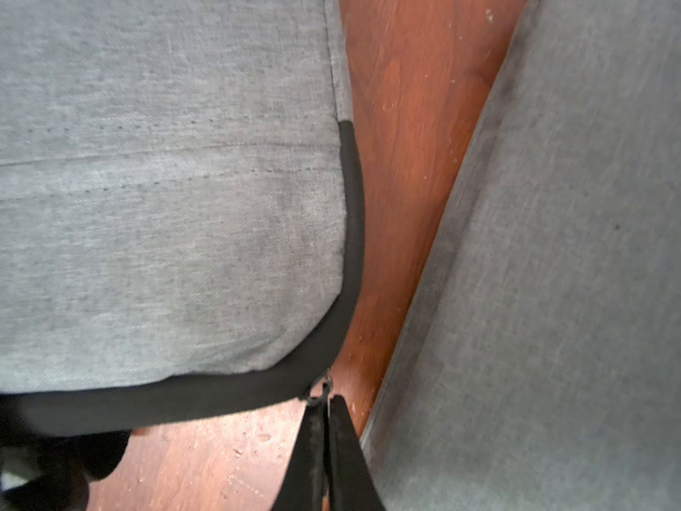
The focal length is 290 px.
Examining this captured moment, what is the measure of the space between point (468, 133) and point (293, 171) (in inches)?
3.45

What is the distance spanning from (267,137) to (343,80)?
3.4 centimetres

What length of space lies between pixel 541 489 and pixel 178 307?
125 millimetres

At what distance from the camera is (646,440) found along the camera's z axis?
92 millimetres

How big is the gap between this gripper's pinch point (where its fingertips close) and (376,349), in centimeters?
4.1

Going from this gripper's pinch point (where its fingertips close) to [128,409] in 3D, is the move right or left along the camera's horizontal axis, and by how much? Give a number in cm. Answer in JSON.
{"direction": "left", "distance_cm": 6.2}

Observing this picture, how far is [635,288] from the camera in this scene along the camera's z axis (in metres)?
0.09

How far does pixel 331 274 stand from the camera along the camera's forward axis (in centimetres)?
9.6

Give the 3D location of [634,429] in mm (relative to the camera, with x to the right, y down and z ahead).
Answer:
(92, 51, 92)

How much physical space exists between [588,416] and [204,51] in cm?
16.3

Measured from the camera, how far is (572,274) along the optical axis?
0.304 ft

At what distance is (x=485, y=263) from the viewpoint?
0.306 ft

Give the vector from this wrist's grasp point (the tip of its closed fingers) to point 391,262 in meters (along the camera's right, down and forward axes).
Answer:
(0.025, -0.047, 0.035)

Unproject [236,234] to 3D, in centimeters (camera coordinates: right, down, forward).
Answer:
(-3.2, -0.6, 8.8)

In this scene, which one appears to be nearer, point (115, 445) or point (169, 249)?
point (169, 249)

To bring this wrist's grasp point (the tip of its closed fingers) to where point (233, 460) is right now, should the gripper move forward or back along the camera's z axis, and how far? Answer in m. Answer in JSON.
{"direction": "forward", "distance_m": 0.033}

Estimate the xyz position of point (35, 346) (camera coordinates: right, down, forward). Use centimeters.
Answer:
(-9.1, 2.5, 8.3)

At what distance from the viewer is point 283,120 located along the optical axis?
0.09 meters

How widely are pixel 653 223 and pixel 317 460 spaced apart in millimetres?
122

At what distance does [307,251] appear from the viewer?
0.306 ft

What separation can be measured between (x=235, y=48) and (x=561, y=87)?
108 millimetres

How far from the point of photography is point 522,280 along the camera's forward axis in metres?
0.09

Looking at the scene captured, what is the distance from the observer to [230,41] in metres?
0.09

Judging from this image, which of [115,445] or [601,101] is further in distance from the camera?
[115,445]
